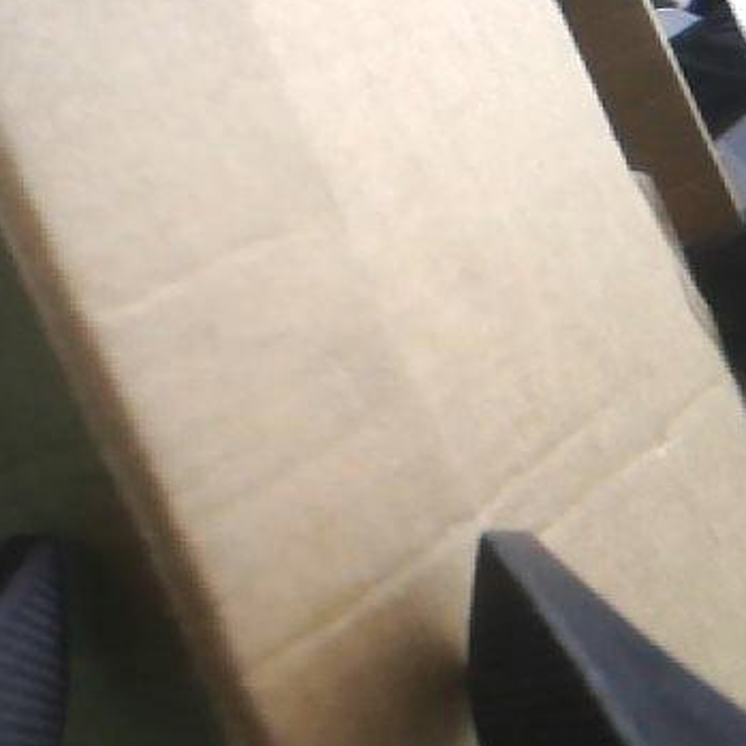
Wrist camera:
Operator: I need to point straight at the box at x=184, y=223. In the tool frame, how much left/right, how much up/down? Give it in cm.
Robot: 1.1 cm left; 4.1 cm up
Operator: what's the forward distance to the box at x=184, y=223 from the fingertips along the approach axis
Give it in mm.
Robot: 17 mm
